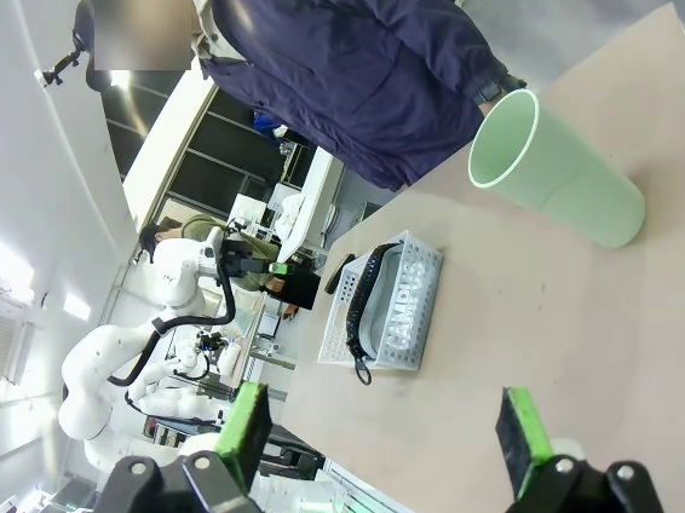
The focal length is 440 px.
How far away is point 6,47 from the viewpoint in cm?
149.1

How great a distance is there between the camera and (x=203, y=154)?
600.3cm

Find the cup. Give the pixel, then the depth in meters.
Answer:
[563,179], 0.299 meters

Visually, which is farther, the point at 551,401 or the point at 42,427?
the point at 42,427

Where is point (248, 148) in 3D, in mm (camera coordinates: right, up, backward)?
(-1362, 1564, -6099)

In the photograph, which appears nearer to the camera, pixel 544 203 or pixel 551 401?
pixel 544 203

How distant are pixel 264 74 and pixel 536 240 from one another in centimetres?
62.4

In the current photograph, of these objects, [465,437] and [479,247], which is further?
[479,247]

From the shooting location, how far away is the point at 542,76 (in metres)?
2.034

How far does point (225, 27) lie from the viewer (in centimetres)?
74.2

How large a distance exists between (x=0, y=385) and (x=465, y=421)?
3444mm

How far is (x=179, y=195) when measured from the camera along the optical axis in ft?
19.759

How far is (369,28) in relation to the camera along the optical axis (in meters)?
0.697

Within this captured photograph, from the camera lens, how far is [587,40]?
1.730 metres

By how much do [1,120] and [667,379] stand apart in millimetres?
2631

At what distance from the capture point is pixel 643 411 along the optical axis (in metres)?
0.270

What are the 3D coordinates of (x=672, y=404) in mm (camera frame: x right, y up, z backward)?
(245, -111, -247)

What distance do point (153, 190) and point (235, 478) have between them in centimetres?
642.8
